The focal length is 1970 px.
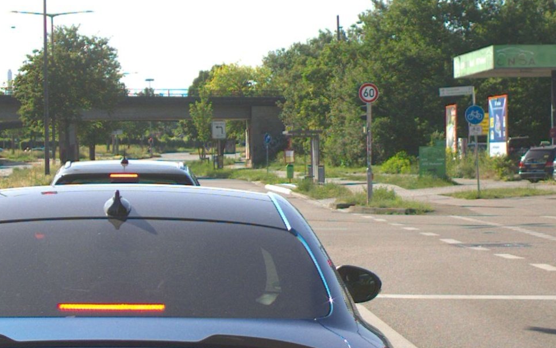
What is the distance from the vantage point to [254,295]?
5.57 m

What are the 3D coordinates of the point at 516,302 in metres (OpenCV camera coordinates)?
(2.54, 1.35, 21.07)

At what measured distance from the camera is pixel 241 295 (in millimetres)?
5507

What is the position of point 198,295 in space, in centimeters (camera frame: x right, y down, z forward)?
(-22, 33, 546)

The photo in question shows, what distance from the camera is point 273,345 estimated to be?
5.30m

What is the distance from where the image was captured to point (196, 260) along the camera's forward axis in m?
5.59

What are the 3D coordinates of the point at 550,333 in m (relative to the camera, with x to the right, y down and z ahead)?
(2.42, 1.41, 17.60)

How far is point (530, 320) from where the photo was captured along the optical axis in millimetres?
18880

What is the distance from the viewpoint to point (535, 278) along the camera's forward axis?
82.1ft

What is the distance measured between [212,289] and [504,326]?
13.1 metres

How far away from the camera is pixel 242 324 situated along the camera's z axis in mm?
5437

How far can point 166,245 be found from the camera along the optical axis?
5.55m

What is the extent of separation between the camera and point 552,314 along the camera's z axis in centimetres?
1970
